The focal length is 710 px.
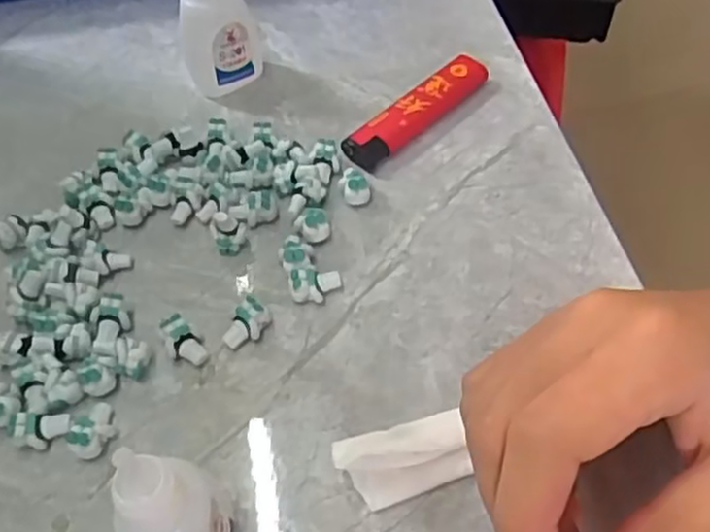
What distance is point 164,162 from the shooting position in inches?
12.33

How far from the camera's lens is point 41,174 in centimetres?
31.7

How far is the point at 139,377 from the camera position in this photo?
254 millimetres

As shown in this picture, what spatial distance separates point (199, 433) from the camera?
0.240 m

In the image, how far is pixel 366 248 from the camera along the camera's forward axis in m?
0.284

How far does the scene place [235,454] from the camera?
0.772 feet

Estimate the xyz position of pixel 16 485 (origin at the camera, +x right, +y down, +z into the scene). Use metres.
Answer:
(-0.111, 0.072, 0.234)

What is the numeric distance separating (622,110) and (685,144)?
159 mm

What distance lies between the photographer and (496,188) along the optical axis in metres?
0.297

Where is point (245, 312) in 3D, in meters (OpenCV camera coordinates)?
(-0.039, 0.017, 0.256)

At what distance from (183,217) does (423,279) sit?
0.336 feet

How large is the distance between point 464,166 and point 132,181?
14.1 cm

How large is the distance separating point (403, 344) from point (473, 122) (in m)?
0.118

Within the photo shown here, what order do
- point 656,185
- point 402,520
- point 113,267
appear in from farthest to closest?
1. point 656,185
2. point 113,267
3. point 402,520

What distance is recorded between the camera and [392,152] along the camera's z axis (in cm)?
30.7

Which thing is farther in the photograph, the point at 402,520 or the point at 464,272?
the point at 464,272

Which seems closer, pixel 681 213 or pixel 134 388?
pixel 134 388

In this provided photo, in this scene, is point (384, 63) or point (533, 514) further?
point (384, 63)

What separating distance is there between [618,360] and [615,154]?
1461mm

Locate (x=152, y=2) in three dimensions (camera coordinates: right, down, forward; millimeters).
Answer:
(-113, -146, 395)

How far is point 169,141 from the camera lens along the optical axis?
30.9cm

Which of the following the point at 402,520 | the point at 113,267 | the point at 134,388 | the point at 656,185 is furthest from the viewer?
the point at 656,185

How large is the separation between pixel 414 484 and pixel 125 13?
0.300 metres
